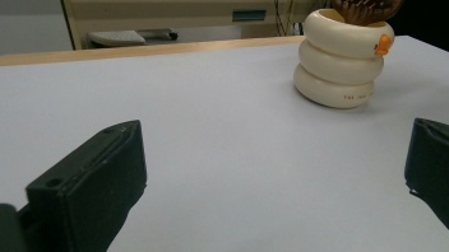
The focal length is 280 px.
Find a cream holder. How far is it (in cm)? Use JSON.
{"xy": [342, 49], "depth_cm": 29.1}
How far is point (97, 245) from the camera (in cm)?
6.6
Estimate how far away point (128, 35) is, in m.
1.783
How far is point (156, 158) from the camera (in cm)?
23.5
